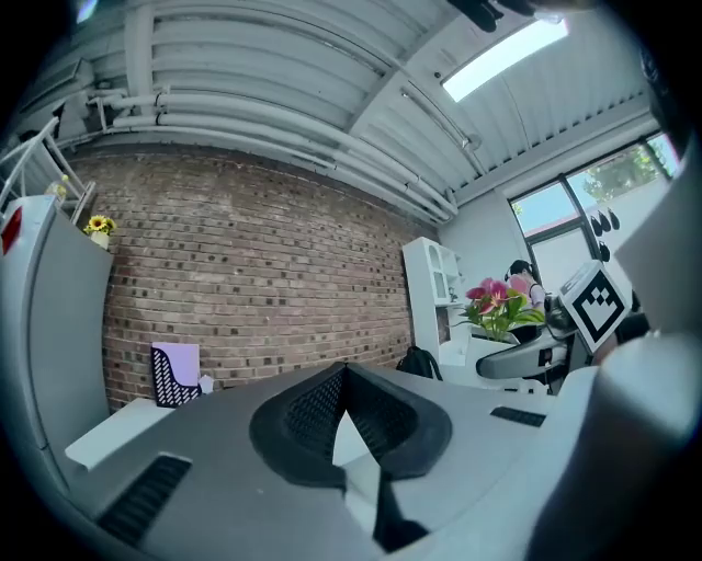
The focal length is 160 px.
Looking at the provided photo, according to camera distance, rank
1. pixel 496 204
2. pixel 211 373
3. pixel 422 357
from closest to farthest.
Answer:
1. pixel 211 373
2. pixel 422 357
3. pixel 496 204

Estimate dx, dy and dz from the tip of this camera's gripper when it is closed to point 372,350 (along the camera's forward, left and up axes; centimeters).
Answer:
(115.0, -17.4, -50.1)

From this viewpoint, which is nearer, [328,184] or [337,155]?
[337,155]

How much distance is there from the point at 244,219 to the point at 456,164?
2.531m

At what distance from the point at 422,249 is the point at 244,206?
5.021 ft

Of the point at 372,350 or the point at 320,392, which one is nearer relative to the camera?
the point at 320,392

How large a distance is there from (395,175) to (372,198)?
0.358 metres

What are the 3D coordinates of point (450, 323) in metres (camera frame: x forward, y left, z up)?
(1.922, -1.305, -0.557)

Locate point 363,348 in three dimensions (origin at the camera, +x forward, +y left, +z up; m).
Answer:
(1.219, -0.108, -0.526)

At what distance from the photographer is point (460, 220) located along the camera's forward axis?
7.278 ft

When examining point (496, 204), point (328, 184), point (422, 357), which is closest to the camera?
point (422, 357)

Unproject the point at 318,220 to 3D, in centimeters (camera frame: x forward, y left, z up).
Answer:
(128.1, 25.0, 48.8)

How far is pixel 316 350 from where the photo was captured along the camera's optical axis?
1.026 m

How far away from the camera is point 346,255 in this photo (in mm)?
1342

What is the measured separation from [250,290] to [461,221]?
2834mm

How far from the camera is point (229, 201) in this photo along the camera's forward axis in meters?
0.917

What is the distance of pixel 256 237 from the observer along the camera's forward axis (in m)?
0.978

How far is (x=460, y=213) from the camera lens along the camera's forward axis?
7.268 ft

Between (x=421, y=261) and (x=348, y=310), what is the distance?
0.853 metres

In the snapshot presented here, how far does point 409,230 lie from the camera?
6.607 feet

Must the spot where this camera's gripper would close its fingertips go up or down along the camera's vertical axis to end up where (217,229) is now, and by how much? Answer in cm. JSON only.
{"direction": "up", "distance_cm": 37.5}

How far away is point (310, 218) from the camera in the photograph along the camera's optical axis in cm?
124.5

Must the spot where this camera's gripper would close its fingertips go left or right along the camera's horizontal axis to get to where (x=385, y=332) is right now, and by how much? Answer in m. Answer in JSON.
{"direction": "right", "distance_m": 0.302}

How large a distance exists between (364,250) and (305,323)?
0.826m

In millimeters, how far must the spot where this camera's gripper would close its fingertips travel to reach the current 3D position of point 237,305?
977

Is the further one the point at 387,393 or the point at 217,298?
the point at 217,298

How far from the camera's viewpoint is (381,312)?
140.2 centimetres
